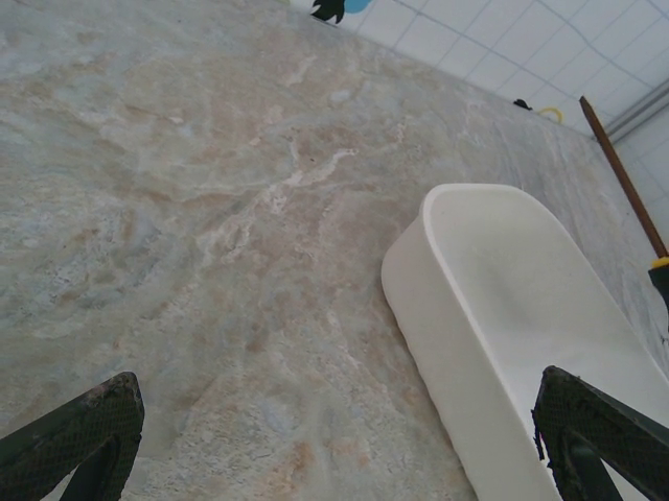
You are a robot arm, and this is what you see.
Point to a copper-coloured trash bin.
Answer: No copper-coloured trash bin in this image.
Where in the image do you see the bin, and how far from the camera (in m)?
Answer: (502, 303), 0.34 m
